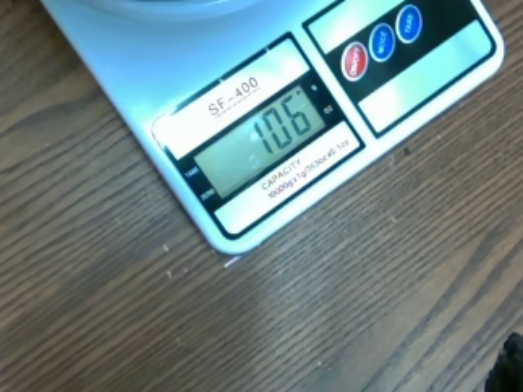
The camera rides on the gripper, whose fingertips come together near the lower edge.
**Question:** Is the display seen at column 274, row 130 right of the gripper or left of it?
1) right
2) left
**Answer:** 1

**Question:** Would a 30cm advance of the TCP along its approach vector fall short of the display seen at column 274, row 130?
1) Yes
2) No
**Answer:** 2

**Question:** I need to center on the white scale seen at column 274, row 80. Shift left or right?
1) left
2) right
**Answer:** 2

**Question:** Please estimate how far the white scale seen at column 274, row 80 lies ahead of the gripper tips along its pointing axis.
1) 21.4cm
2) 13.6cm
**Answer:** 2

